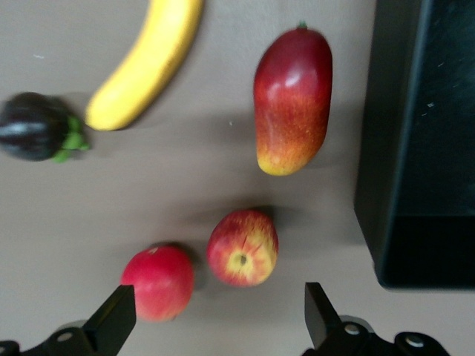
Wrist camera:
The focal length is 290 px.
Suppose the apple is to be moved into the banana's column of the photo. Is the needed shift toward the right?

No

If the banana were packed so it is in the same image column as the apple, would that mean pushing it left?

No

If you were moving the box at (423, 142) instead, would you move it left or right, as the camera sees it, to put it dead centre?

Left

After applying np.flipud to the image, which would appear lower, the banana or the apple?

The banana

